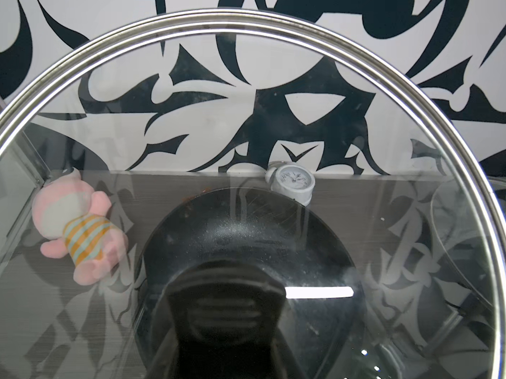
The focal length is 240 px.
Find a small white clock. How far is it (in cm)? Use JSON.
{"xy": [293, 182], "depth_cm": 50.4}
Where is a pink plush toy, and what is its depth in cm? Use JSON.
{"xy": [78, 230], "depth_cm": 40.7}
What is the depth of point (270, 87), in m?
0.45
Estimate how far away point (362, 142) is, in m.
0.55
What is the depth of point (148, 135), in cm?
50.9
